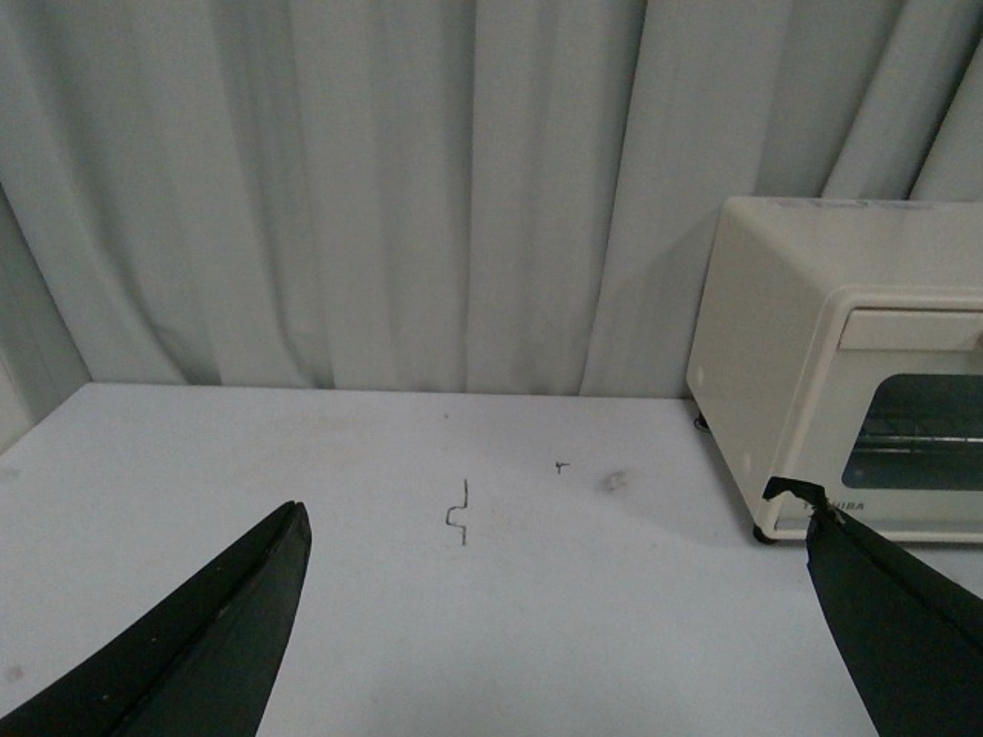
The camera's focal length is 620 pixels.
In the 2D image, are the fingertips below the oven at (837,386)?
Yes.
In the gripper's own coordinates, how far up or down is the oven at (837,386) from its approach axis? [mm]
107 mm down.
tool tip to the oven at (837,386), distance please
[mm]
306 mm.
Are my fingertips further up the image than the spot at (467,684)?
Yes.
